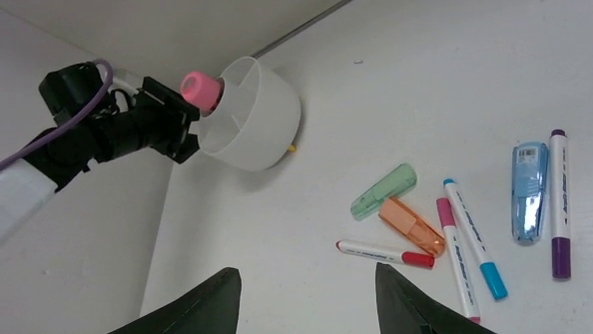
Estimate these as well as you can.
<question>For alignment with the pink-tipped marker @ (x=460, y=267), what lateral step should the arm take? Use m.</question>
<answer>0.131 metres to the right.</answer>
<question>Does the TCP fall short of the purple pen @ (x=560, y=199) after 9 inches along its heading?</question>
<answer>No.</answer>
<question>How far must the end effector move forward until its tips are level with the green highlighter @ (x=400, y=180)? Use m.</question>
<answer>Roughly 0.224 metres.</answer>
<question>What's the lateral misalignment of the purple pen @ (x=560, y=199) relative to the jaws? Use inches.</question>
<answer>7.7 inches to the right.</answer>
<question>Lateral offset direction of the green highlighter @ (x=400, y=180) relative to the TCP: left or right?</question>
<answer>Right.</answer>
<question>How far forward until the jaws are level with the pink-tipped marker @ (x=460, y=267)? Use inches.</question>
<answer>Roughly 4.5 inches.</answer>
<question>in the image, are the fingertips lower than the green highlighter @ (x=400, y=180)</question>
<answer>Yes.</answer>
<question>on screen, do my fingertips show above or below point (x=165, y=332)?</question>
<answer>Above.</answer>
